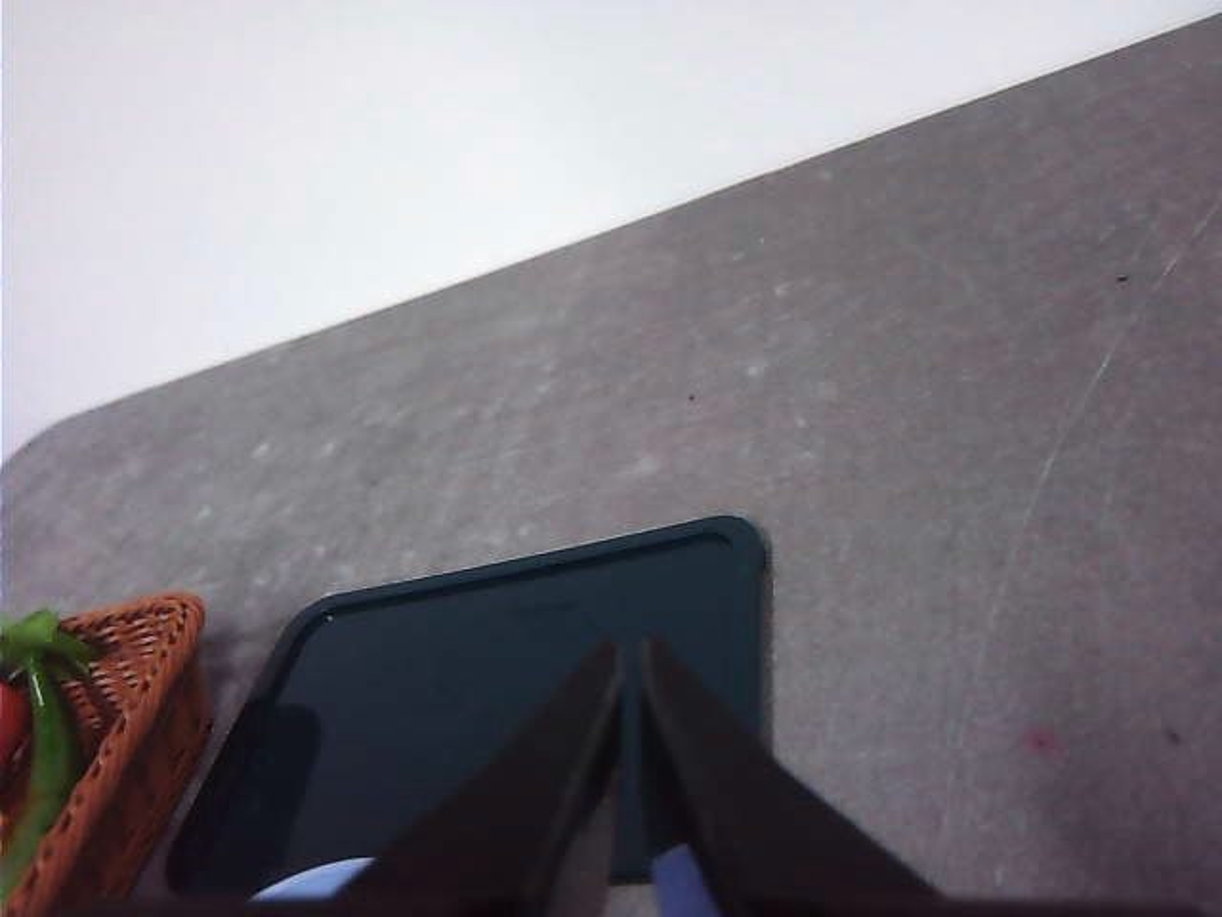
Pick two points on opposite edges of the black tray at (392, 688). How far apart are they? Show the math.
Real span ~ 27.3 cm
Edge pixels: (212, 769), (762, 595)
Span in the image = sqrt((762 - 212)**2 + (769 - 595)**2) = 577 px
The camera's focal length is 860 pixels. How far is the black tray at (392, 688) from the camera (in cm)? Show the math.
Distance from the camera = focal length * real span / span in the image = 860 * 27.3 / 577 = 40.7 cm
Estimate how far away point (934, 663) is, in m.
0.313
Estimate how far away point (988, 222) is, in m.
0.518
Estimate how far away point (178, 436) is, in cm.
77.8
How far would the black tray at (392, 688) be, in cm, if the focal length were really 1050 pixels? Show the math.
Distance from the camera = focal length * real span / span in the image = 1050 * 27.3 / 577 = 49.7 cm
